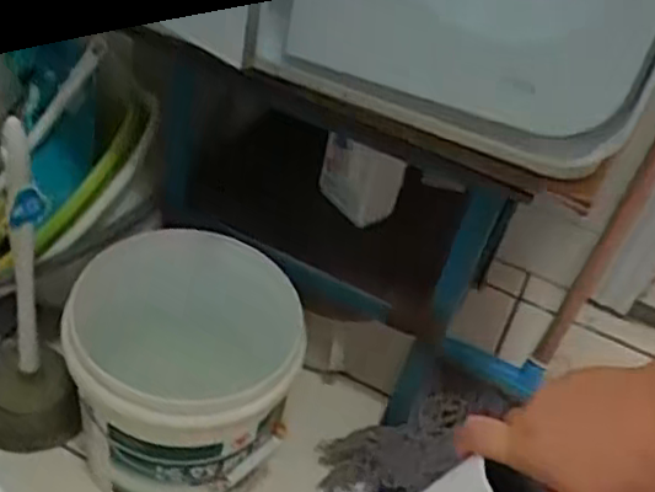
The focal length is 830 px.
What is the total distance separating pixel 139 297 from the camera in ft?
3.953

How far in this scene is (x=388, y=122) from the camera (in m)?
0.863

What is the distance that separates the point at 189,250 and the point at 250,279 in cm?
9.0

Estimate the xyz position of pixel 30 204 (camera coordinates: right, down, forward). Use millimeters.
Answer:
(-324, -45, 884)

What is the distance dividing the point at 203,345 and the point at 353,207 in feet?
1.020

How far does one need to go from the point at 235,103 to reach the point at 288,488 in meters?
0.499

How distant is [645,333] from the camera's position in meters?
1.452

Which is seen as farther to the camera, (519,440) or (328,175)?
(328,175)

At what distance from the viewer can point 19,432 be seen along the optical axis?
3.560ft

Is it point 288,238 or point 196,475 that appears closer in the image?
point 196,475

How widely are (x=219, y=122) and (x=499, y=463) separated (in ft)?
2.304

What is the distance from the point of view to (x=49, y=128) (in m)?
1.299

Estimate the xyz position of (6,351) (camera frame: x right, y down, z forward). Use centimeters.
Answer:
(-43.6, 14.3, 110.3)

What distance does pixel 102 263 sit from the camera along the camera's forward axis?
46.45 inches

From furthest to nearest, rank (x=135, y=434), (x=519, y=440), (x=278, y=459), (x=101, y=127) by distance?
(x=101, y=127) → (x=278, y=459) → (x=135, y=434) → (x=519, y=440)

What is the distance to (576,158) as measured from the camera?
711mm

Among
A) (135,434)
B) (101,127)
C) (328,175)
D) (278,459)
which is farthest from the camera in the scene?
(101,127)

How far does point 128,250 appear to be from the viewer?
113.9cm

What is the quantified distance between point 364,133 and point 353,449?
0.435 metres

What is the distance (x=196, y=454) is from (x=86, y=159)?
64.6cm

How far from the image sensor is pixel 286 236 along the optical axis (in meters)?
1.243

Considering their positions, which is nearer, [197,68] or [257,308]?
[197,68]

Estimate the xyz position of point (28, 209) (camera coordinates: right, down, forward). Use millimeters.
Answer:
(-325, -40, 885)
